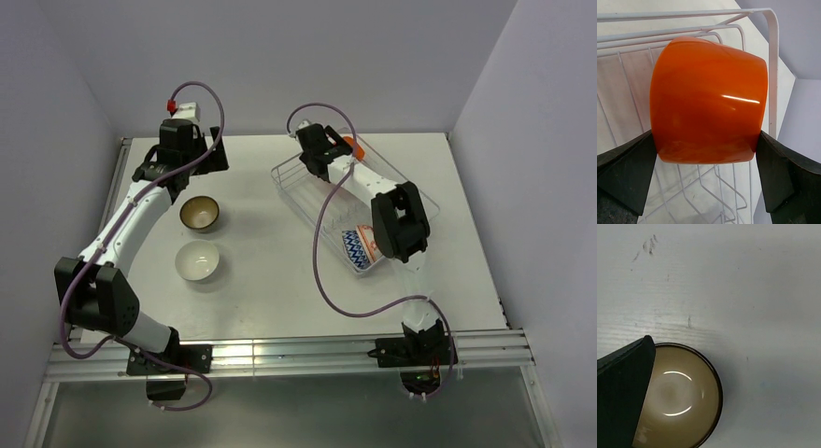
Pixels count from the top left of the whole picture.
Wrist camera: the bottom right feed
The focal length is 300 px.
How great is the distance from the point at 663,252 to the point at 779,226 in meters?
0.15

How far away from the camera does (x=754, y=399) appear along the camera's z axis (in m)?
0.37

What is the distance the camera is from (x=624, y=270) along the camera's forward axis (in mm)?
379

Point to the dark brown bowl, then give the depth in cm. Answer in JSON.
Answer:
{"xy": [680, 401], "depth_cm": 36.1}

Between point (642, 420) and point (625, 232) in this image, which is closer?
point (642, 420)

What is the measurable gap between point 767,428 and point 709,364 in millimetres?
122

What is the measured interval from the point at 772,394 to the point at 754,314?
3.97 inches

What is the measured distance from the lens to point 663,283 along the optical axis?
378mm

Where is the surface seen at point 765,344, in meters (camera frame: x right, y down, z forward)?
(0.071, 0.011, 0.376)

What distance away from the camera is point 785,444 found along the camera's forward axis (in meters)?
0.37

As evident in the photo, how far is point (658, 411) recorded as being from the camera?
360 millimetres

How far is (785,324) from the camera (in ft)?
1.24

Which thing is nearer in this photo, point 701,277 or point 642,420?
point 642,420

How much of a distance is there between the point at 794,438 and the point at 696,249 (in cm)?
26.4

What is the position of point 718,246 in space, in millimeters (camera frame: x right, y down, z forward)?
(12, -114, 381)

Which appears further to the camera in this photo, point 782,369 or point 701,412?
point 782,369

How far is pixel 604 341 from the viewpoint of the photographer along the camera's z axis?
374 millimetres

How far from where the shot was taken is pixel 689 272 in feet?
1.24
